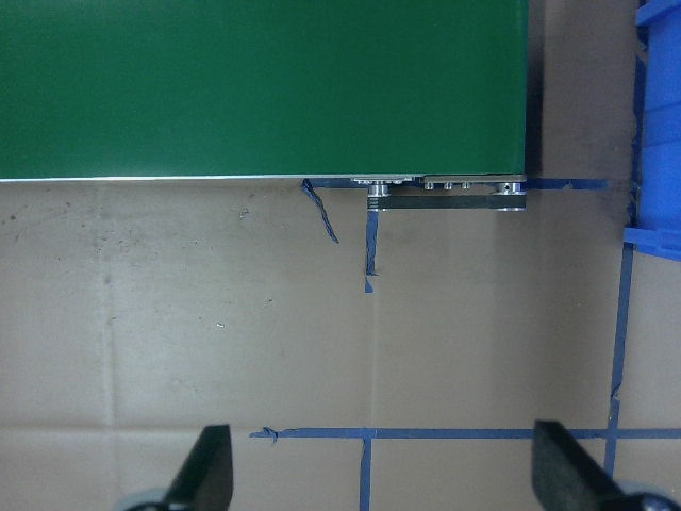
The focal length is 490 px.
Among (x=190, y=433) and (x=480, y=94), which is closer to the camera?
(x=480, y=94)

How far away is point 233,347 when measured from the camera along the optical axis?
465mm

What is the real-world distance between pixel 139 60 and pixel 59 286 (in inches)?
8.95

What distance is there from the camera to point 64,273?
0.455m

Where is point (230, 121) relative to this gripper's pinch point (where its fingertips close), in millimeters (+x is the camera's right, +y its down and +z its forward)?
(-99, -159, 214)

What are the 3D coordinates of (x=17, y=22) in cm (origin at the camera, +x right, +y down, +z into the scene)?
(-24.7, -17.2, 36.5)

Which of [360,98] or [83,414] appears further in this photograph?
[83,414]

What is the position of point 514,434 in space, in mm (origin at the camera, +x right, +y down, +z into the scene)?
(162, 177, 475)

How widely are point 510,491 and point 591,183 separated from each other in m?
0.306

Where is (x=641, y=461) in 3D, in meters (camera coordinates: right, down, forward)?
(0.288, 0.205, 0.479)

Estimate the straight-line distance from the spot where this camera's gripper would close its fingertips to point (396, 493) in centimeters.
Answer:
37.0

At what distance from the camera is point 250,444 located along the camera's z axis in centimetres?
47.6

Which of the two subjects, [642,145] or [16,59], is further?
[642,145]

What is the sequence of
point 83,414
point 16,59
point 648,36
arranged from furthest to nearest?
point 83,414, point 648,36, point 16,59

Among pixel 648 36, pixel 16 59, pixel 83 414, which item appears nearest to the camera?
pixel 16 59

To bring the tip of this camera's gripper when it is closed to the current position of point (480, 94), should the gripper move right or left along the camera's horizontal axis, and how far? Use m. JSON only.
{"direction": "right", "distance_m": 0.090}

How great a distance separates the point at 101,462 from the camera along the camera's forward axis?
0.478m

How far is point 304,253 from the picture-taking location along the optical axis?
0.454 metres

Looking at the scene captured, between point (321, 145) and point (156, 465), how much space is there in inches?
13.76

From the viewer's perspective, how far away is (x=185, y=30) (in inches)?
14.43

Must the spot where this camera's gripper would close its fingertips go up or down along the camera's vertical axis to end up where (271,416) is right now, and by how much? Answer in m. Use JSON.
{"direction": "down", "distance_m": 0.098}

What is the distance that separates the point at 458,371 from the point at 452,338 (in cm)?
3.3

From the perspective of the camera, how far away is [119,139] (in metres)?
0.374

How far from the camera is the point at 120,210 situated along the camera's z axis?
0.449 m

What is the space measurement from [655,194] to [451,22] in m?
0.229

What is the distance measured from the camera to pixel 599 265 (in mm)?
456

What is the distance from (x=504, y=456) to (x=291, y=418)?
0.692ft
